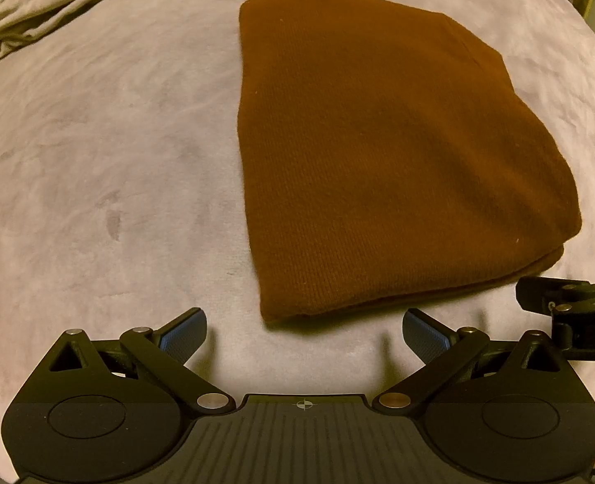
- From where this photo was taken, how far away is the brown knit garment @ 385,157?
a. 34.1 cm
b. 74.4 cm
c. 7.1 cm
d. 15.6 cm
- d. 15.6 cm
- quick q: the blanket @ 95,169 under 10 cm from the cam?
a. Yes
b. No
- b. No
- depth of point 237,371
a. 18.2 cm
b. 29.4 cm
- a. 18.2 cm
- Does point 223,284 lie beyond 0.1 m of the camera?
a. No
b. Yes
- b. Yes
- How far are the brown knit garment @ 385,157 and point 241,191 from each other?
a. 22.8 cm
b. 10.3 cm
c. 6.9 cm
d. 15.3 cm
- b. 10.3 cm
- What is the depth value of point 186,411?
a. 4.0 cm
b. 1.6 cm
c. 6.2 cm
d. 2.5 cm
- c. 6.2 cm
